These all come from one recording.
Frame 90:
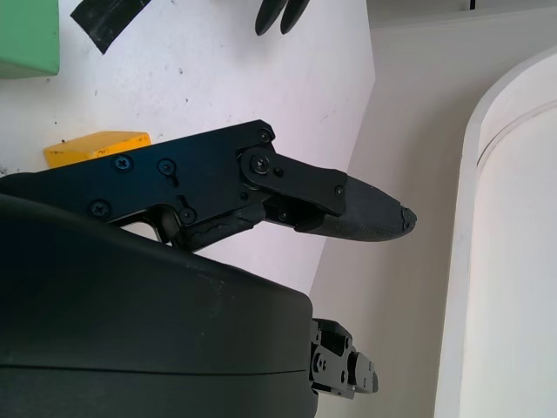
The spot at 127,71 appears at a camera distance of 26.0cm.
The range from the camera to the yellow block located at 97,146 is 20.9cm.
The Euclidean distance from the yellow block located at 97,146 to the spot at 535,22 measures 112.6cm.
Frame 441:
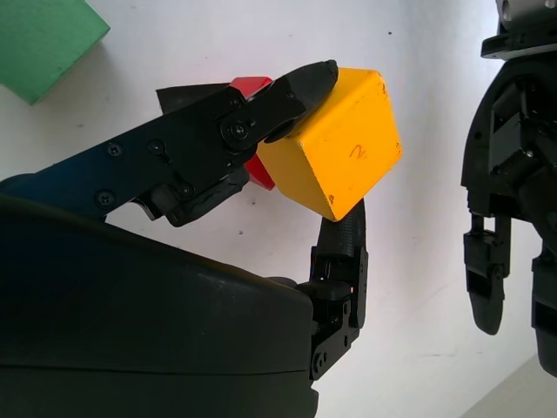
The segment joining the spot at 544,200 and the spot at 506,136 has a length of 3.9cm.
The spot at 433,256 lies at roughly 41.4cm from the camera.
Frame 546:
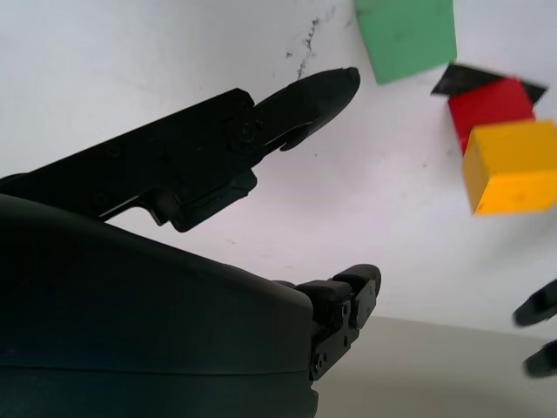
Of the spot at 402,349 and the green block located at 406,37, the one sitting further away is the spot at 402,349.
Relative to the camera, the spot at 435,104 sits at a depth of 28.9cm.
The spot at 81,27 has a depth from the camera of 26.0cm.
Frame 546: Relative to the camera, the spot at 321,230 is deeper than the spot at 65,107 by 15.1cm.
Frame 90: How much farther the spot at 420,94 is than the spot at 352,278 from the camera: 19.5cm.
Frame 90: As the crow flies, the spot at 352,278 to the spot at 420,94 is 51.8cm.
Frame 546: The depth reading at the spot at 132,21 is 25.1cm.
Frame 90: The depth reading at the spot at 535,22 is 89.1cm.
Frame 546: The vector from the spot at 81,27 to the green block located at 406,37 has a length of 23.9cm.
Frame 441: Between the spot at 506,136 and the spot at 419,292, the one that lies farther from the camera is the spot at 419,292.
